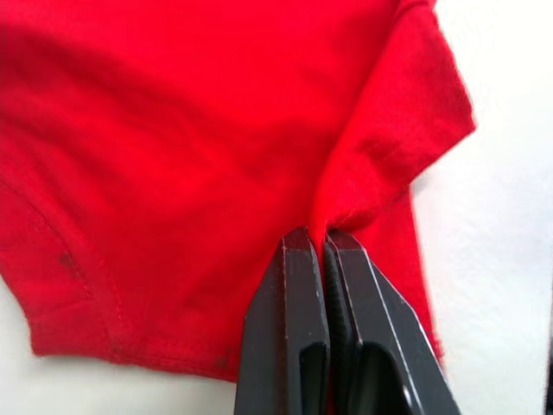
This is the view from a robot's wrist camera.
Looking at this photo, what's the depth of the surface at x=367, y=180? Tell me briefly. Depth: 3.9 inches.
Which of the surface at x=175, y=162 and the surface at x=88, y=333 is the camera farther from? Answer in a sentence. The surface at x=175, y=162, it's more distant.
Does the surface at x=41, y=37 lie beyond 8 inches of the camera? Yes or no? no
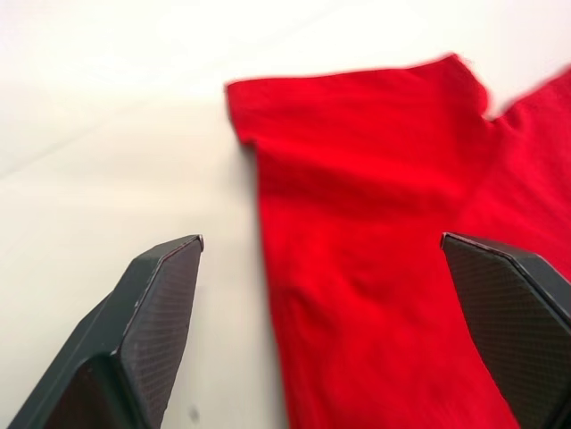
Looking at this photo, what's the depth of the surface at x=278, y=206? Tell me briefly. Depth: 5.5 inches.
Which of the surface at x=459, y=118 and the surface at x=247, y=205 is the camera farther from? Answer in a sentence. The surface at x=459, y=118, it's more distant.
Does the surface at x=275, y=71 lie beyond 5 inches of the camera? Yes or no? yes
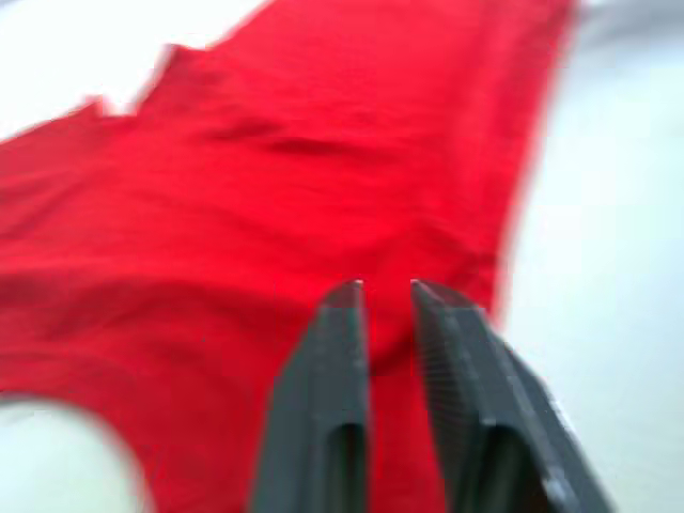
Looking at this photo, what's the depth of the surface at x=88, y=360? Tell me briefly. Depth: 7.5 inches.
Which of the surface at x=537, y=71 and the surface at x=233, y=217 is the camera farther from? Answer in a sentence. The surface at x=537, y=71, it's more distant.
Does the surface at x=105, y=354 lie beyond 5 inches of the camera? Yes or no? yes
